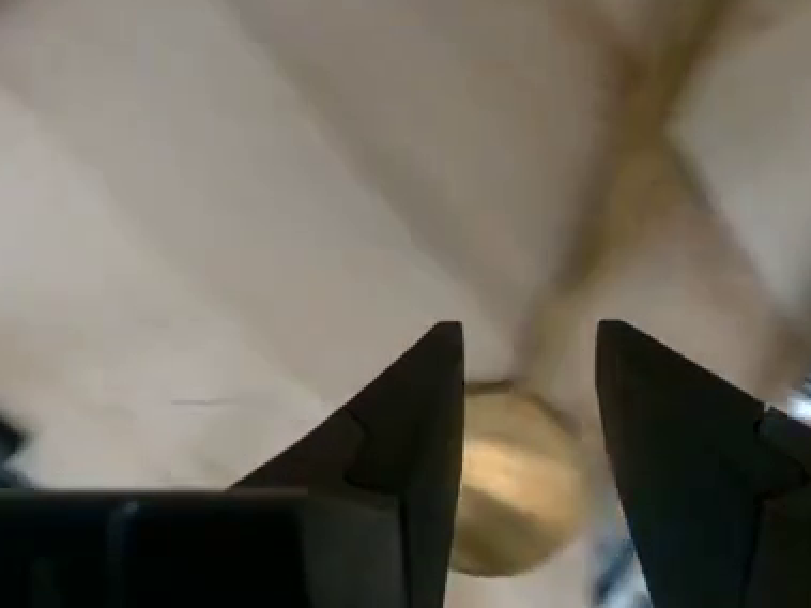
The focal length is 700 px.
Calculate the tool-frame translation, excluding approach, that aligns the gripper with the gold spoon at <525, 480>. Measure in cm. 0.1 to the left, then 3.5 down
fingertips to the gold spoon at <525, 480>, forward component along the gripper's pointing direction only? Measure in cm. 1.0
